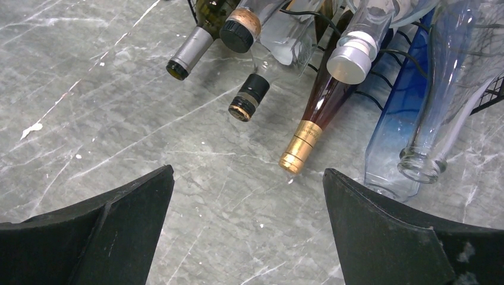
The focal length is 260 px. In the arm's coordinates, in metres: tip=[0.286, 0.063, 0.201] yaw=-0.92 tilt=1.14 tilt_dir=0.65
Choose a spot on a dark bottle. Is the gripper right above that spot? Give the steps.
Dark bottle: pixel (331, 92)
Where the gripper would land: (254, 196)
Error right in the image ≈ 0.095 m
Error up in the image ≈ 0.121 m
Image right, in the arm's axes = (cos(yaw), sin(yaw)) = (cos(-0.92), sin(-0.92)) = (0.606, -0.796)
Image up, in the arm's axes = (-sin(yaw), cos(yaw)) = (0.796, 0.606)
Move = error right · image right + error up · image up = 0.095 · (0.606, -0.796) + 0.121 · (0.796, 0.606) = (0.154, -0.002) m
Target = tip + move = (0.286, 0.063) + (0.154, -0.002) = (0.440, 0.061) m
Distance to move = √(0.154² + (-0.002)²) = 0.154 m
Lined up (within 0.02 m)? 0.154 ≥ 0.02, so no
